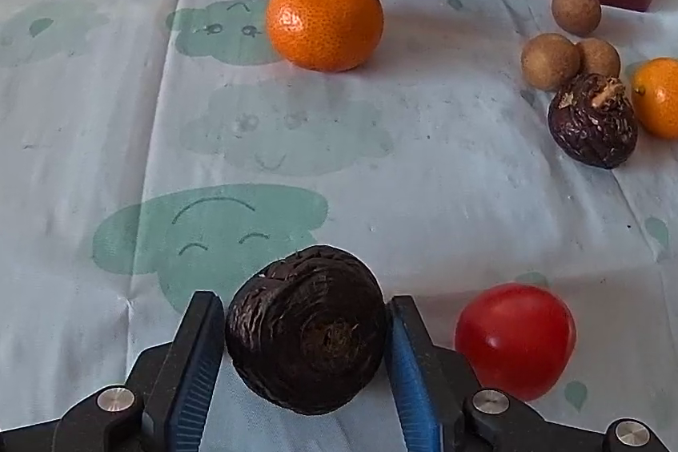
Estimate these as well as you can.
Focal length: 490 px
What's the grasp width for the dark wrinkled fruit at 308,324?
=> 3.8 centimetres.
what's the real distance the red cherry tomato at 518,335 to the dark wrinkled fruit at 308,324
=> 4.9 centimetres.
